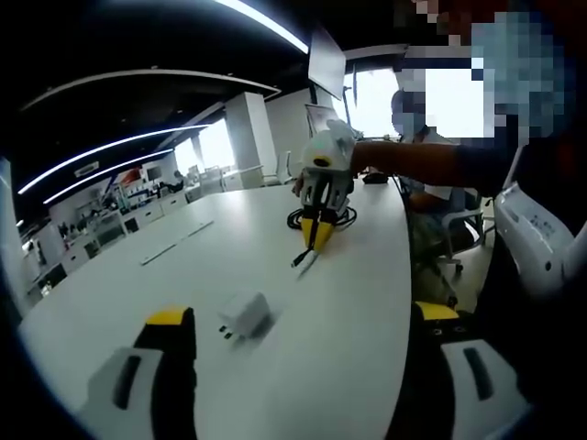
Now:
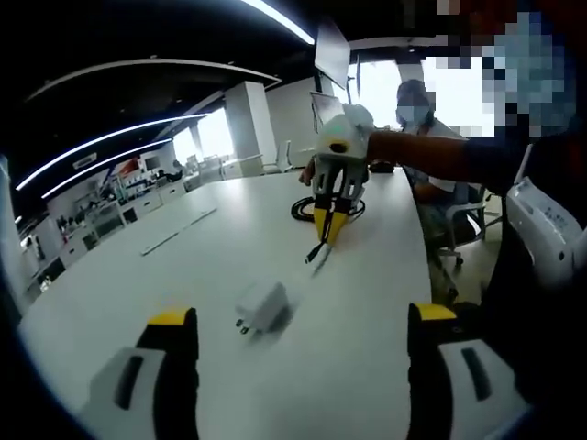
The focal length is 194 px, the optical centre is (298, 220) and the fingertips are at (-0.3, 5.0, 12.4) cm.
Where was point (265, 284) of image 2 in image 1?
[245, 295]
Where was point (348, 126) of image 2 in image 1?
[330, 141]
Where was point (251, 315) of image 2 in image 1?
[233, 323]
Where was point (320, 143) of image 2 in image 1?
[306, 158]
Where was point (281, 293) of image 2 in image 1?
[261, 303]
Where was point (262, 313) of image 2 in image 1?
[243, 320]
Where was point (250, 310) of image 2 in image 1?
[232, 318]
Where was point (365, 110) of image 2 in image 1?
[345, 125]
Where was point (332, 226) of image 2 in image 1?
[318, 235]
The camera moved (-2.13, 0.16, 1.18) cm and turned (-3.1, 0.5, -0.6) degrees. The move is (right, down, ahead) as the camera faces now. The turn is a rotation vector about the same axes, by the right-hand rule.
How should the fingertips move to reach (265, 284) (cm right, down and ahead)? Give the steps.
In image 1: (245, 295)
Lens distortion: too large to triangulate
Depth ≈ 18.7 cm
Right of the camera ≈ -3.4 cm
Down from the camera ≈ 6.5 cm
Offset = (right, down, depth) - fingertips = (-3.4, 6.5, 18.7) - (-0.3, 5.0, 12.4) = (-3.1, 1.5, 6.3) cm
Between the fingers? no
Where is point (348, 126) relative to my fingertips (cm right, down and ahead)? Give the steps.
In image 1: (330, 141)
Lens distortion: too large to triangulate
Depth ≈ 23.6 cm
Right of the camera ≈ 6.9 cm
Down from the camera ≈ -12.9 cm
Offset = (right, down, depth) - fingertips = (6.9, -12.9, 23.6) - (-0.3, 5.0, 12.4) = (7.2, -17.9, 11.2) cm
Between the fingers? no
